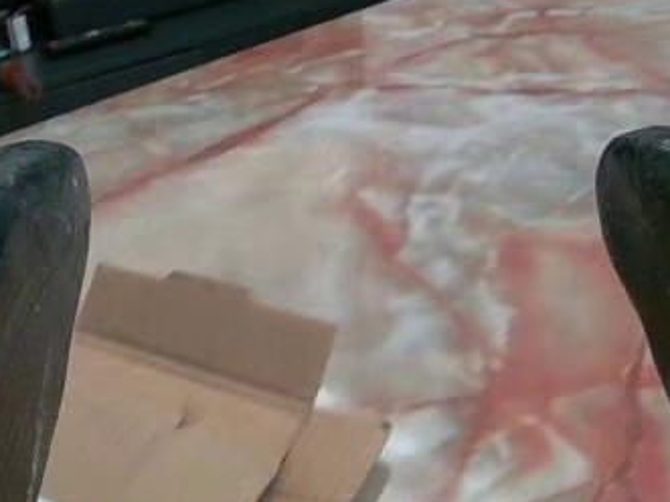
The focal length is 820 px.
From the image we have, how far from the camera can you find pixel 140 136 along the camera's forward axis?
497 mm

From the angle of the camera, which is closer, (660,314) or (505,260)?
(660,314)

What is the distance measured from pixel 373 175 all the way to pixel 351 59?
0.217m

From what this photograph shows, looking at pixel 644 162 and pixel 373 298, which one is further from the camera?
pixel 373 298

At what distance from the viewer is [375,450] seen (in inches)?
9.63

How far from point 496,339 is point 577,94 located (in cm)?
26.0

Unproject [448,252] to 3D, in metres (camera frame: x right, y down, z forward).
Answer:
(0.046, 0.000, 0.346)

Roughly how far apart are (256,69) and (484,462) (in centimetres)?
43.1

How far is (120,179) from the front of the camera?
43.6 cm

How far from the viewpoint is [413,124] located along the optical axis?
0.478 m

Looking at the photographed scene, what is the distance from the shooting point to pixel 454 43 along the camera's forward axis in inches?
24.53

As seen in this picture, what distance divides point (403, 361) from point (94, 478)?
0.358 feet

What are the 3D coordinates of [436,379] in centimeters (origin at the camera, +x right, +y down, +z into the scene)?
(3.2, 4.2, 27.2)

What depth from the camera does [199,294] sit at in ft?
0.943

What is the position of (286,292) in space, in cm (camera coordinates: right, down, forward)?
(-2.0, 1.6, 32.3)

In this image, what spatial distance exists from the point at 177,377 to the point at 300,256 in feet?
0.303

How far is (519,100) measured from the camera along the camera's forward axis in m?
0.502

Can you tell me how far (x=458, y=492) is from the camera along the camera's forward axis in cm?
23.0

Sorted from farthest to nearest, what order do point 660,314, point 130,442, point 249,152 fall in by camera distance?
point 249,152 > point 130,442 > point 660,314

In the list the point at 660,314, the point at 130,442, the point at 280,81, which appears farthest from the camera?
the point at 280,81

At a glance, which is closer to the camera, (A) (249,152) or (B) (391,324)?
(B) (391,324)

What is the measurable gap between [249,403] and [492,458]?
76 millimetres

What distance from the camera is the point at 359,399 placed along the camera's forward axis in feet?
0.870
